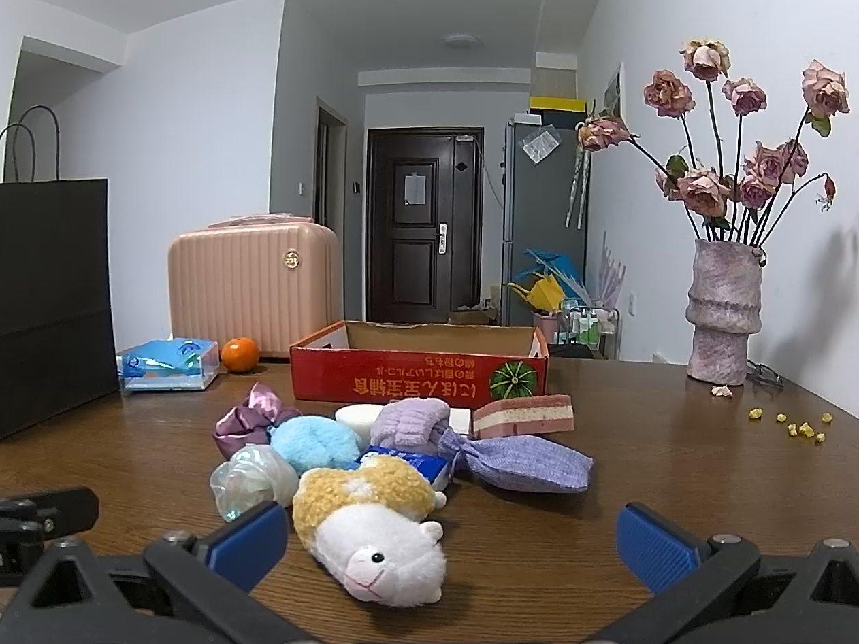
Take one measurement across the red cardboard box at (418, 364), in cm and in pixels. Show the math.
Actual size ≈ 32.1 cm
Endpoints: (291, 360), (546, 369)
Size in the image = sqrt((546 - 291)^2 + (369 - 360)^2) = 255 px
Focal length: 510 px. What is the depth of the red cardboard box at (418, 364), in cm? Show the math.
Distance from the camera = focal length * actual size / size in the image = 510 * 32.1 / 255 = 64.2 cm
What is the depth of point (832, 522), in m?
0.343
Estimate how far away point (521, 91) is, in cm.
435.1
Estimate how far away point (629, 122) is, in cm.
200.4
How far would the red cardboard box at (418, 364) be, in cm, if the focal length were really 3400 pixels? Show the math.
Distance from the camera = focal length * actual size / size in the image = 3400 * 32.1 / 255 = 428.0 cm
